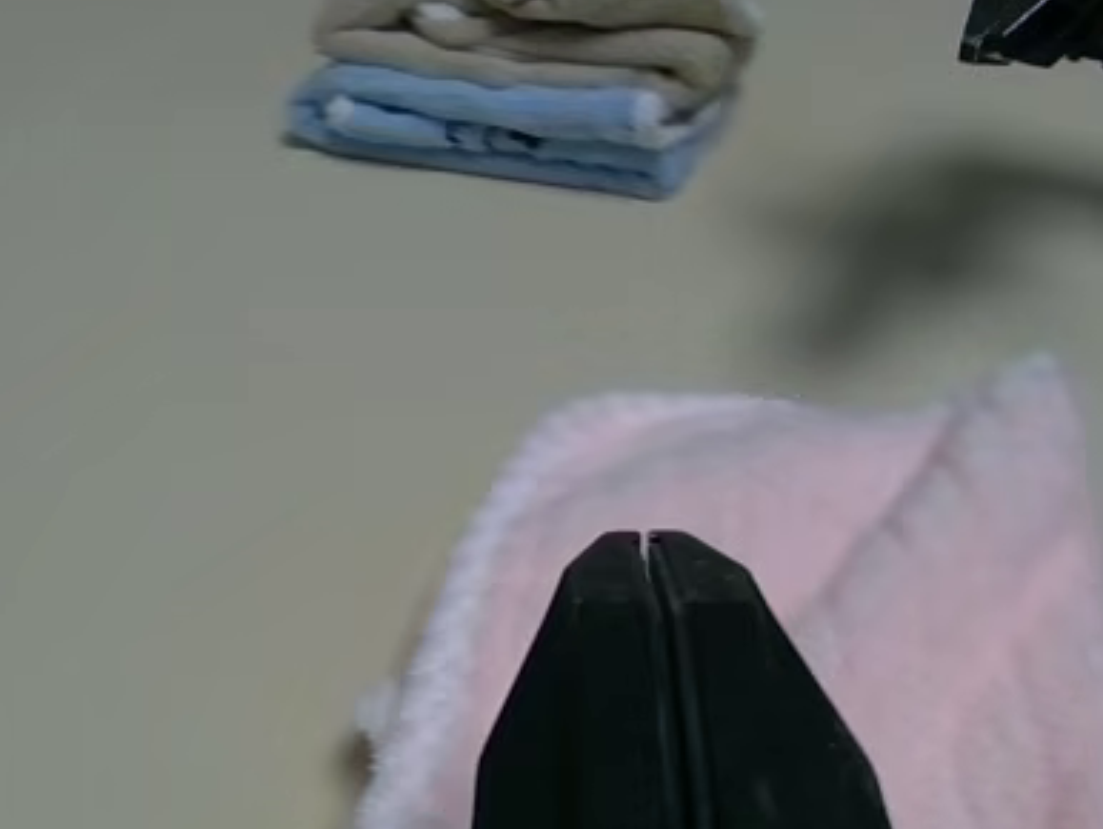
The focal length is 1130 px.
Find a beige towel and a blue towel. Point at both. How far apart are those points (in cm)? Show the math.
Beige towel: at (458, 1), depth ≈ 44.3 cm
Blue towel: at (578, 138), depth ≈ 42.8 cm
Gap across the image ≈ 7.6 cm
Depth gap = 44.3 − 42.8 = 1.5 cm
Straight-line distance = √(gap across the image² + depth gap²) = √(7.6² + 1.5²) = 7.7 cm
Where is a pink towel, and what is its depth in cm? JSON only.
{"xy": [1041, 816], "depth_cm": 16.9}
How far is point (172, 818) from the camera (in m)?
0.224
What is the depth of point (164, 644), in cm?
26.1
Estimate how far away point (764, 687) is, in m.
0.087
